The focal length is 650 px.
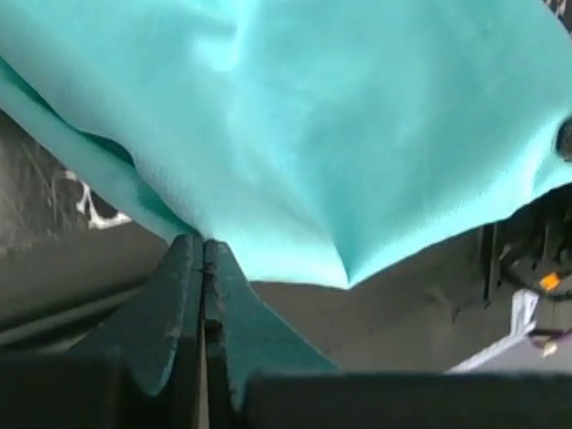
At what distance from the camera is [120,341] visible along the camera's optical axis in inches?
3.41

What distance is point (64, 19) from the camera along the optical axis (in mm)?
197

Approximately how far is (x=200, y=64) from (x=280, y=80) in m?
0.035

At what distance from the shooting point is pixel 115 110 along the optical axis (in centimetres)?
17.1

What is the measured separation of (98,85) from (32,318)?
0.115 meters

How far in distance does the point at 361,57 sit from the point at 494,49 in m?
0.049

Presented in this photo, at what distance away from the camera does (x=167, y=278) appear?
0.383 ft

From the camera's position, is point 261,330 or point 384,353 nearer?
point 261,330

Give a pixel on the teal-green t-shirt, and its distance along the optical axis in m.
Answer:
(228, 54), 0.238 m

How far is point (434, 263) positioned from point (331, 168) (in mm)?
198

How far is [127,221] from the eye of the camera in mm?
264

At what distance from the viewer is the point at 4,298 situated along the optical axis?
0.238 meters

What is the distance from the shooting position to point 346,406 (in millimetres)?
34

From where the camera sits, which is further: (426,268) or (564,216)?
(564,216)

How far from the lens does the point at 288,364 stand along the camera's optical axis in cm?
8.2

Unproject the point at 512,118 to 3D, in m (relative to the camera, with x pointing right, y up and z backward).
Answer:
(0.080, 0.034, -0.238)

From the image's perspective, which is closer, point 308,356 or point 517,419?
point 517,419

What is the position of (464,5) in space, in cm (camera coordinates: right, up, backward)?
(7.0, 8.3, -26.0)
